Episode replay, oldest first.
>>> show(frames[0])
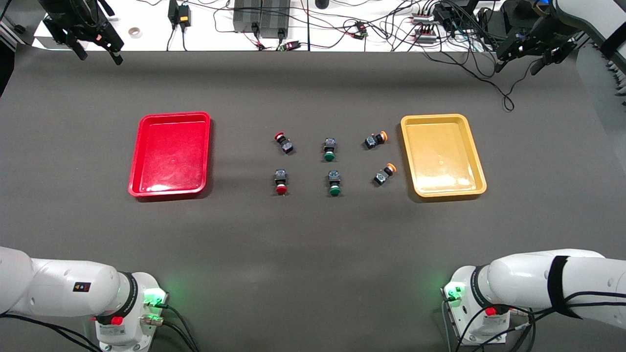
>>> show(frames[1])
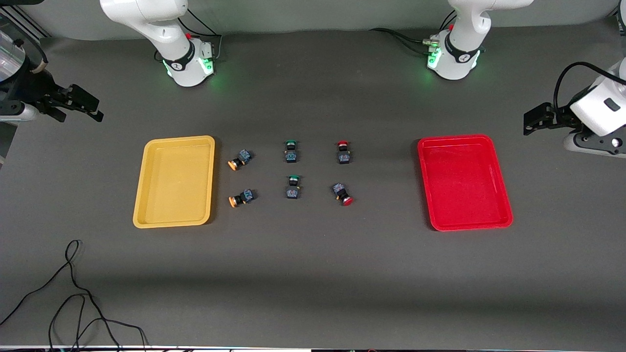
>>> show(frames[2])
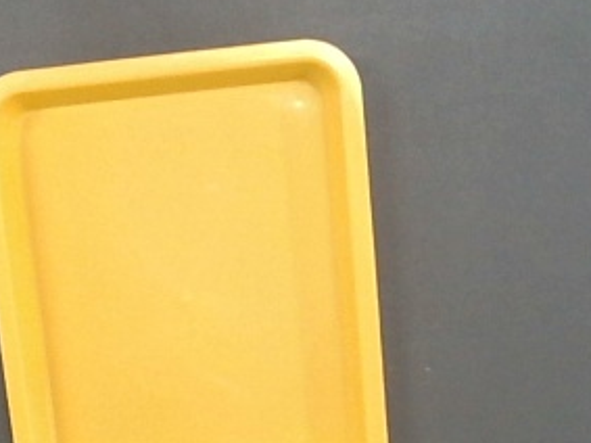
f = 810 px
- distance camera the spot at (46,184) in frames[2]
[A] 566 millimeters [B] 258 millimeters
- A
